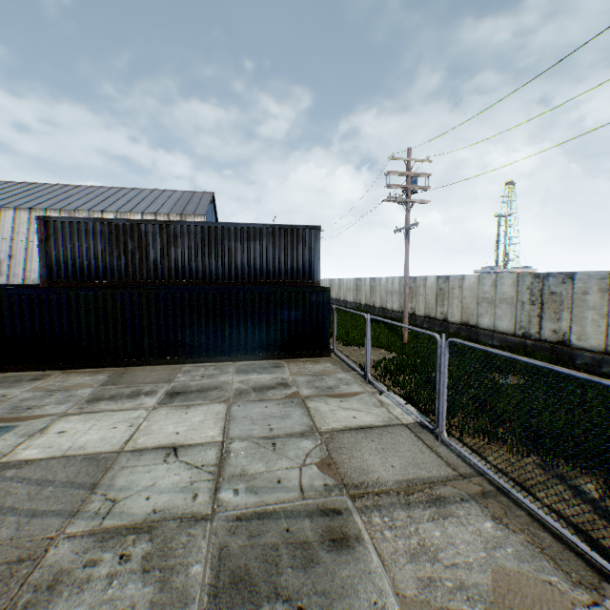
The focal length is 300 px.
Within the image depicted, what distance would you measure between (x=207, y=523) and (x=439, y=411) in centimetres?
457

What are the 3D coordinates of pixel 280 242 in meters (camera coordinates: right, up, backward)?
(-1.18, 3.04, -14.84)

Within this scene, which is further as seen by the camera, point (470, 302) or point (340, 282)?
point (340, 282)

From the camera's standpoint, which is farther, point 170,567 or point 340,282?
point 340,282

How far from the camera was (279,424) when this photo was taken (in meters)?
6.93

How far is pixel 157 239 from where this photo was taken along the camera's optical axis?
13.8 meters

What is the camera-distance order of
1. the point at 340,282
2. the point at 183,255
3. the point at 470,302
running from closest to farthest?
1. the point at 183,255
2. the point at 470,302
3. the point at 340,282

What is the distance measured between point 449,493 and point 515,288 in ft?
41.8

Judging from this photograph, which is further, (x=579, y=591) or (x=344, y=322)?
(x=344, y=322)

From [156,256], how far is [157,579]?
41.9 ft

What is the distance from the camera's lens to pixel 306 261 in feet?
49.6

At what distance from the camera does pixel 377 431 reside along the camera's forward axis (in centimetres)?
662

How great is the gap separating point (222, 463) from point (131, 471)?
1526 mm

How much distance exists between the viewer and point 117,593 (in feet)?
10.5

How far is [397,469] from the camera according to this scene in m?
5.29

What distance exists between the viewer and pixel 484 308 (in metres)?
16.1

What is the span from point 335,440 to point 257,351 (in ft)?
22.3

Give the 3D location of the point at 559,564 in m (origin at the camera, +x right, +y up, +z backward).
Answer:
(2.92, -2.99, -3.51)

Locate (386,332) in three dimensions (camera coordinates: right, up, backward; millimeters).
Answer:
(4851, -1617, -18156)

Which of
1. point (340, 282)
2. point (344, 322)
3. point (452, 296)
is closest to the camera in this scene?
point (452, 296)

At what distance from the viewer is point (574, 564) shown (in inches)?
138

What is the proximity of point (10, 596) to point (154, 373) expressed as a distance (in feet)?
26.2

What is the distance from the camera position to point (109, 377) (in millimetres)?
10273
